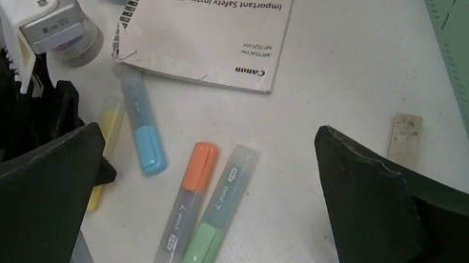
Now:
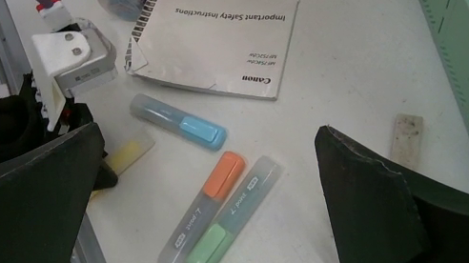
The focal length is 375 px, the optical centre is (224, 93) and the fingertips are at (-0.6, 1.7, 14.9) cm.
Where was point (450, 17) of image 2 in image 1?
[456, 14]
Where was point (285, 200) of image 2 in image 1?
[278, 199]
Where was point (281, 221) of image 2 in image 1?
[273, 220]
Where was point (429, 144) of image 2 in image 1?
[427, 144]
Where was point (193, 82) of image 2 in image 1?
[183, 72]
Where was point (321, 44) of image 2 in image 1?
[319, 36]
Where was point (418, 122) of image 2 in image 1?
[418, 122]
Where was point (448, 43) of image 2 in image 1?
[452, 40]
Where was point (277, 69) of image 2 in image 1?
[272, 61]
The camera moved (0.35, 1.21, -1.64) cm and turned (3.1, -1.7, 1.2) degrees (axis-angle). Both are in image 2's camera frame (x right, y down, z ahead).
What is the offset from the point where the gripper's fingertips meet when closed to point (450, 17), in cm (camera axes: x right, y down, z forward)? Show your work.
Match in image 1: (456, 14)
Lens distortion: small
With the camera's turn undone = (456, 14) rotated by (-3.1, 1.7, -1.2) degrees = (468, 29)
Parallax in x = 468 - 450 = 18 px
Pixels from centre = 468 - 224 = 244 px
Depth = (focal length * move right - pixels from centre * move ahead) / parallax = (375 * 0.35 - 244 * (-1.64)) / 18 = (131.25 - (-400.16)) / 18 = 531.41 / 18 = 29.5 cm
Right of the camera: about 18.0 cm
Down from the camera: about -6.0 cm
From the fingertips = (right, down, depth) - fingertips = (18.0, -6.0, 29.5) - (-0.6, 1.7, 14.9) = (18.6, -7.7, 14.6) cm
Between the fingers? no
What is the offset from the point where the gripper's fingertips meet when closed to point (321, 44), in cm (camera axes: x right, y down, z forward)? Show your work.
Match in image 1: (319, 36)
Lens distortion: small
With the camera's turn undone = (319, 36) rotated by (-3.1, 1.7, -1.2) degrees = (329, 54)
Parallax in y = 54 - 44 = 10 px
Pixels from centre = 54 - 93 = -39 px
Depth = (focal length * move down - pixels from centre * move ahead) / parallax = (375 * 1.21 - (-39) * (-1.64)) / 10 = (453.75 - 63.96) / 10 = 389.79 / 10 = 39.0 cm
Right of the camera = (x - centre x) * depth / focal length = (321 - 224) * 39.0 / 375 = 10.1 cm
Down from the camera = (y - centre y) * depth / focal length = (44 - 93) * 39.0 / 375 = -5.1 cm
From the fingertips = (right, down, depth) - fingertips = (10.1, -5.1, 39.0) - (-0.6, 1.7, 14.9) = (10.7, -6.8, 24.1) cm
Between the fingers? no
